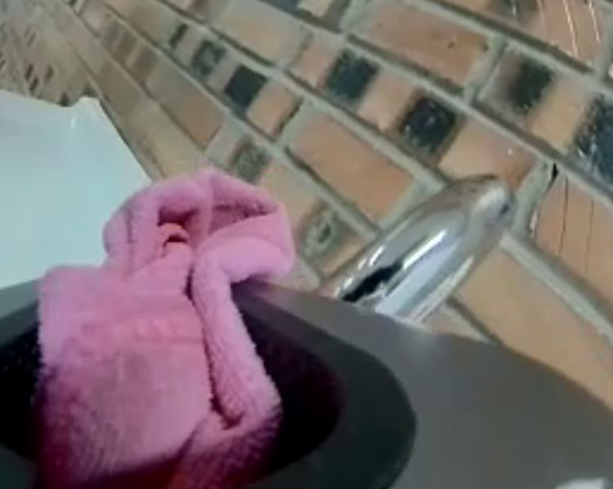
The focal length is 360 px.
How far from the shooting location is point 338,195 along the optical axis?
313mm

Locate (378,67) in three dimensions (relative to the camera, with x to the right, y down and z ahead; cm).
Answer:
(6.8, -13.9, 28.8)

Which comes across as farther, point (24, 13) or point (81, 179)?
point (24, 13)

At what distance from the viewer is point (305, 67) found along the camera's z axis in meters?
0.315

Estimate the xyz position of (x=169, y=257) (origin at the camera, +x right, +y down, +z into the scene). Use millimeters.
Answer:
(-34, 5, 92)

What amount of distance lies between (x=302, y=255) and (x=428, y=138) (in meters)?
0.137

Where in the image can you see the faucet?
[426,245]

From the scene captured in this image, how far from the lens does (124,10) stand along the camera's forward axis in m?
0.435

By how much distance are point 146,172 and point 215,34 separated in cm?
19.4

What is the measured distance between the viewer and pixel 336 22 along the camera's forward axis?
0.298m

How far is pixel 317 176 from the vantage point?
319 mm

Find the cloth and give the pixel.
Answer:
(160, 354)

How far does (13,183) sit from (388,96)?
403 mm

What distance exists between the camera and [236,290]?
0.096 meters

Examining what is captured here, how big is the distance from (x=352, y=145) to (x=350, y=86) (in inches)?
2.01

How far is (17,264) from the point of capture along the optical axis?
11.33 inches

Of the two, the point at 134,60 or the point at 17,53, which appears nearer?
the point at 134,60

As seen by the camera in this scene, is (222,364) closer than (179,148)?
Yes

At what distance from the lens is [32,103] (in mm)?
368
